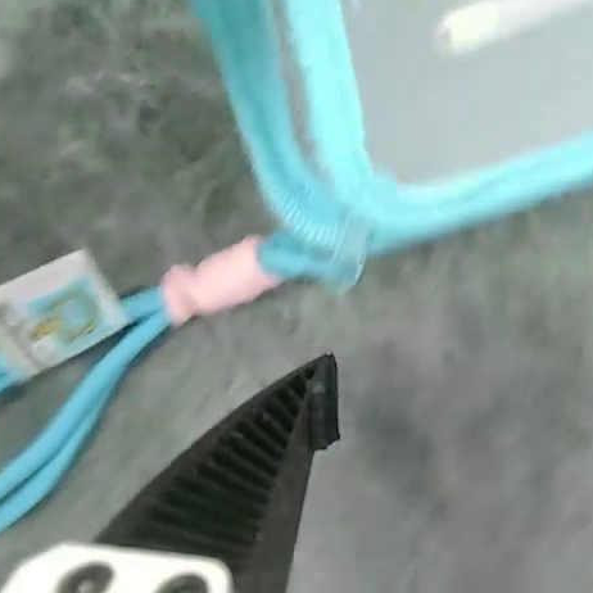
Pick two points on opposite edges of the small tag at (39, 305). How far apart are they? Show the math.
Physical span ≈ 2.6 cm
Opposite edges: (24, 275), (66, 359)
Span in the image = √((66 − 24)² + (359 − 275)²) = 94 px
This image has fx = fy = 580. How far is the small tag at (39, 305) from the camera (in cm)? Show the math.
Depth = focal length × physical span / span in the image = 580 × 2.6 / 94 = 16.0 cm
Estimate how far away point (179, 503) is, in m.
0.09
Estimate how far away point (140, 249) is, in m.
0.17
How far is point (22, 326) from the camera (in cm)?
16.1
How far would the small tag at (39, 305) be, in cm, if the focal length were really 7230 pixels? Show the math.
Depth = focal length × physical span / span in the image = 7230 × 2.6 / 94 = 200.0 cm
